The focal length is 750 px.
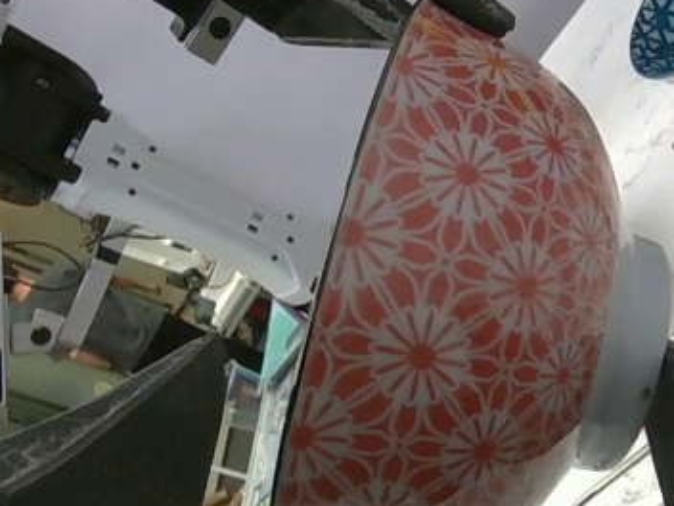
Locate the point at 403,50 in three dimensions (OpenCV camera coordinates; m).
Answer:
(0.010, -0.030, 0.111)

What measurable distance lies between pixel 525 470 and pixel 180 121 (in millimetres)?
849

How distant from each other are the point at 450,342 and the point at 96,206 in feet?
1.543

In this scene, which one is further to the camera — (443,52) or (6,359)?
(6,359)

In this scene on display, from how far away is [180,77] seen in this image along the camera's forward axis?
0.870m

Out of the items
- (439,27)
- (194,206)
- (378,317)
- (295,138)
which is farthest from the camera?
(295,138)

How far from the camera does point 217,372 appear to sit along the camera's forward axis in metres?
0.147

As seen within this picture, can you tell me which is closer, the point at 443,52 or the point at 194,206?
the point at 443,52

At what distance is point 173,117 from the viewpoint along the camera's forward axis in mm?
907

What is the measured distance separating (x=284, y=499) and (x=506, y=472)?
32 mm

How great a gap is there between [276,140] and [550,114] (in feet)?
2.678

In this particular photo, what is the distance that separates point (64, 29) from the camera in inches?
32.99

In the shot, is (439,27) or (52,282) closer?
(439,27)

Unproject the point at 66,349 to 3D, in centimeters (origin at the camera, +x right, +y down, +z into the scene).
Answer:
(-33.8, 12.2, 99.7)

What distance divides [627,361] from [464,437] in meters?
0.035

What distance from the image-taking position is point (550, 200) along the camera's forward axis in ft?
0.354

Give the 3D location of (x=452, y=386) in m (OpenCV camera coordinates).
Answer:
(0.016, 0.018, 0.099)

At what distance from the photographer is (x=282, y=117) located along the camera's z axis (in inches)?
35.35

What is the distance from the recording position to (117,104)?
2.959 ft

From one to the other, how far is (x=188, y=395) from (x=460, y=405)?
0.051 meters

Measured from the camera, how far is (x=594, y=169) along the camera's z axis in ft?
0.394

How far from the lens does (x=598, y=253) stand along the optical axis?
0.112 m

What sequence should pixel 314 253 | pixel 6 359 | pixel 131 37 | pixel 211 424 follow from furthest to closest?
pixel 131 37 → pixel 6 359 → pixel 314 253 → pixel 211 424
